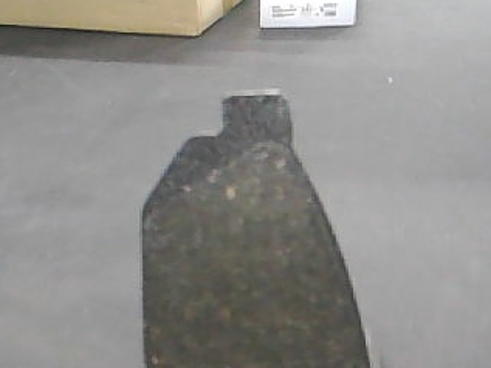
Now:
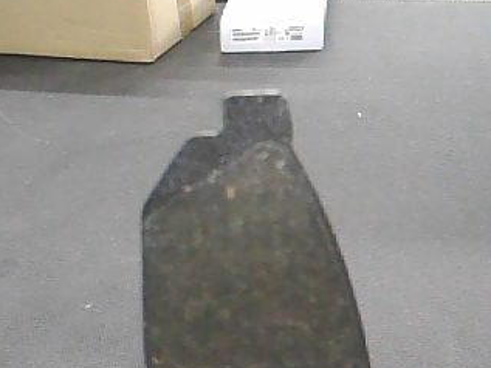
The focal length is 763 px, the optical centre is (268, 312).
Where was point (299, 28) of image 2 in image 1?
[333, 5]
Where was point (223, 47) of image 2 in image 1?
[263, 23]
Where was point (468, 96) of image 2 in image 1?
[490, 65]
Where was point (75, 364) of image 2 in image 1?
hidden
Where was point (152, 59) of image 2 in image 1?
[198, 33]
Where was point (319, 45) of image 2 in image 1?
[351, 21]
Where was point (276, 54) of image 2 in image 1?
[311, 29]
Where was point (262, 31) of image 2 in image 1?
[299, 8]
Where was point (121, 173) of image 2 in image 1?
[177, 128]
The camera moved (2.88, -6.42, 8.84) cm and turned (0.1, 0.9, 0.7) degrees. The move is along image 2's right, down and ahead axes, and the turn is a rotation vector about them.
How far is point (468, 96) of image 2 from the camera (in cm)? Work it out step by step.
In image 1: (490, 65)
Lens distortion: small
Without the rotation = (490, 65) rotated by (-0.1, -0.9, -0.7) degrees = (474, 65)
Disparity in y = 65 - 96 = -31 px
Pixels from centre = 65 - 312 = -247 px
Depth = (focal length * move down - pixels from centre * move ahead) / disparity = (763 * (-6.42) - (-247) * 8.84) / (-31) = (-4898.46 - (-2183.48)) / (-31) = -2714.98 / (-31) = 87.6 cm
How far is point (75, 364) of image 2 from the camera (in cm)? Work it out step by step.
In image 1: hidden, so can't triangulate
Depth by eye: about 52.3 cm
